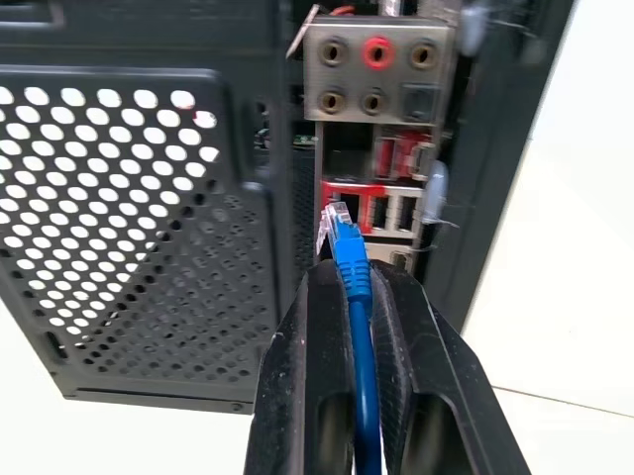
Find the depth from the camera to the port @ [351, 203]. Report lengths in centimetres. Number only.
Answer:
12.8
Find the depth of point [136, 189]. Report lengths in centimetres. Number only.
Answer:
12.7
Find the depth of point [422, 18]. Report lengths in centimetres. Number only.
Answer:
9.9
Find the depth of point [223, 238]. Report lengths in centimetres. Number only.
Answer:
13.6
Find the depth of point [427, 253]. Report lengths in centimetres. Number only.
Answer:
13.5
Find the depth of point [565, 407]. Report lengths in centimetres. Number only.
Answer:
20.1
